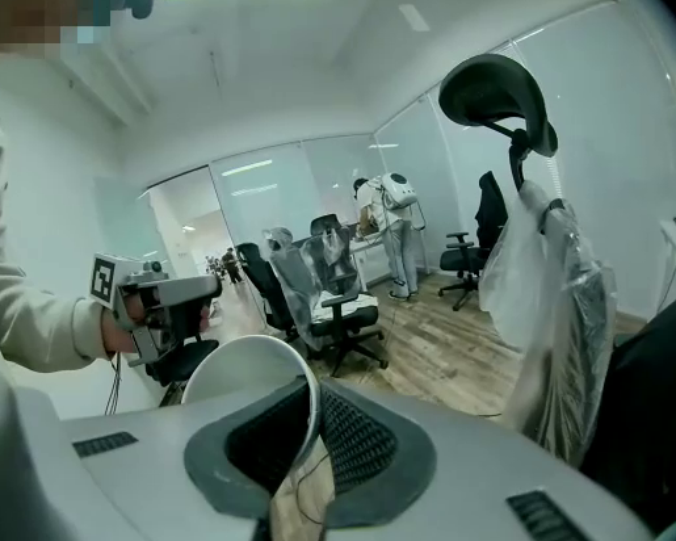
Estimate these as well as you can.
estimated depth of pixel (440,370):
1.2 m
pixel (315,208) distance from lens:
2.8 m
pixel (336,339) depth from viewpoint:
1.3 m
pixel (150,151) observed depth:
1.8 m
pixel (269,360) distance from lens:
0.1 m
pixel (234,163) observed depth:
2.3 m
